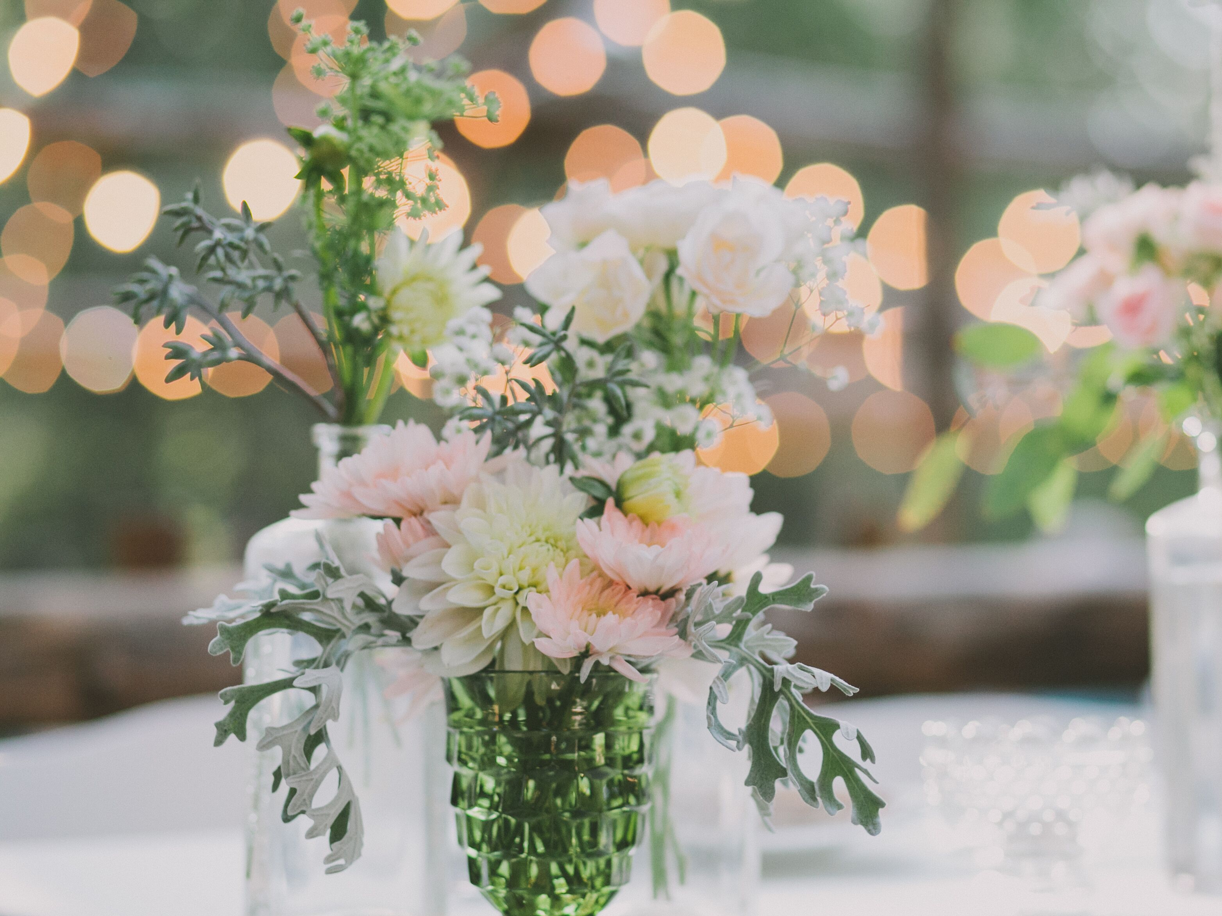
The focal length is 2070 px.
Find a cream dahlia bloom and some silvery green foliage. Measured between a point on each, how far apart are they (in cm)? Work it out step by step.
Cream dahlia bloom: pixel (494, 561), depth ≈ 88.2 cm
Silvery green foliage: pixel (320, 674), depth ≈ 87.0 cm
Gap in the image plane ≈ 8.5 cm
Depth gap = 88.2 - 87.0 = 1.2 cm
Distance = √(gap in the image plane² + depth gap²) = √(8.5² + 1.2²) = 8.6 cm
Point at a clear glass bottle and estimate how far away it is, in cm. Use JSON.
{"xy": [367, 756], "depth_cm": 97.1}
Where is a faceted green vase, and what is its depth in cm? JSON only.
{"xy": [548, 805], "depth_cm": 90.3}
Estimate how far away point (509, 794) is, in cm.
90.2
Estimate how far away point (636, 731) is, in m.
0.93
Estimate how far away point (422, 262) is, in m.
0.99
